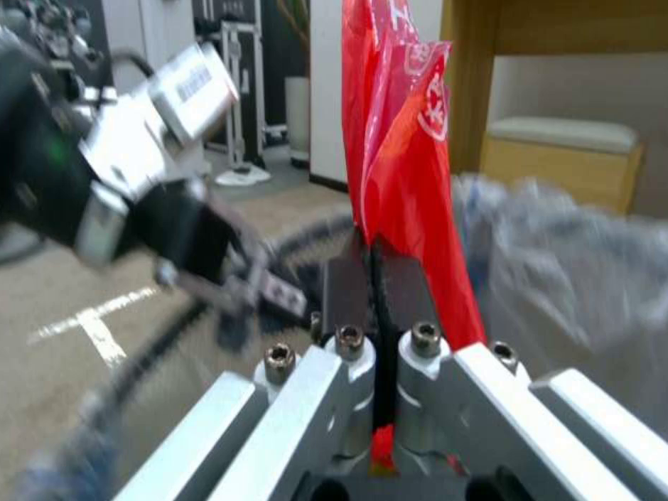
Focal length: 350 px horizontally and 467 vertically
1. Looking at this photo, what's the depth of the spot at pixel x=366, y=164?
1) 9.8 in 2) 2.4 in 3) 4.9 in
3
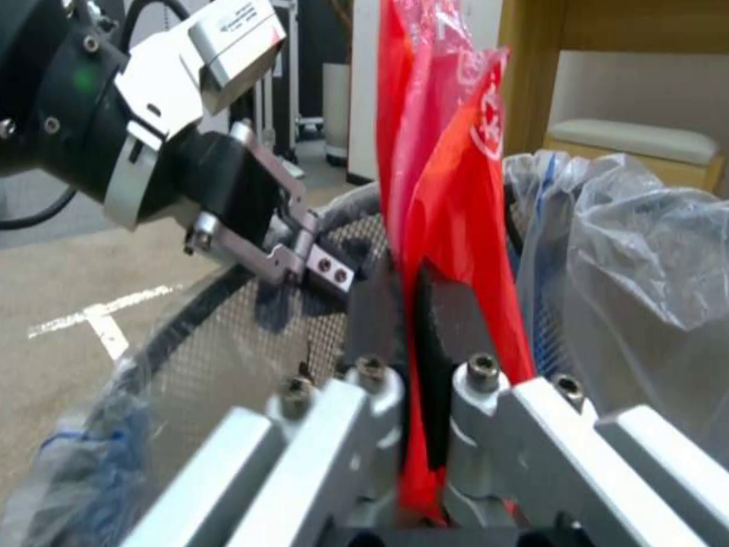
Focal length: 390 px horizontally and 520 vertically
2. Looking at this photo, what's the depth of the spot at pixel x=596, y=149?
1) 17.6 in 2) 4.2 in 3) 8.6 in 4) 36.2 in
4
